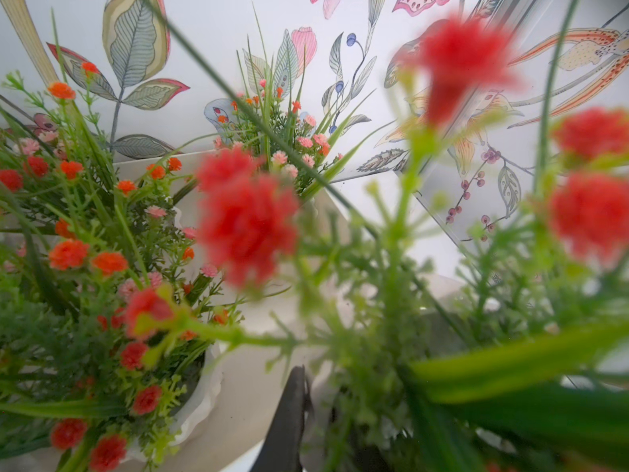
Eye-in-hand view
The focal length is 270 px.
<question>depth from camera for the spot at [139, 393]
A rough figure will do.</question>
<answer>0.11 m</answer>
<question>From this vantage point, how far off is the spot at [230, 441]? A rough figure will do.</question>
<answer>0.22 m</answer>
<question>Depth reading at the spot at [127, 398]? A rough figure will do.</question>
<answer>0.10 m</answer>
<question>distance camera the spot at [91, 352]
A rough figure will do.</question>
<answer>0.10 m</answer>
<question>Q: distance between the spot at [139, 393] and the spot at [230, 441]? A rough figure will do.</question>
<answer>0.14 m</answer>
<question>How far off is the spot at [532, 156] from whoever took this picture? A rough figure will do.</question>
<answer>0.37 m</answer>
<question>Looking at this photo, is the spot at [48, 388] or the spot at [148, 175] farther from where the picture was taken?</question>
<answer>the spot at [148, 175]</answer>
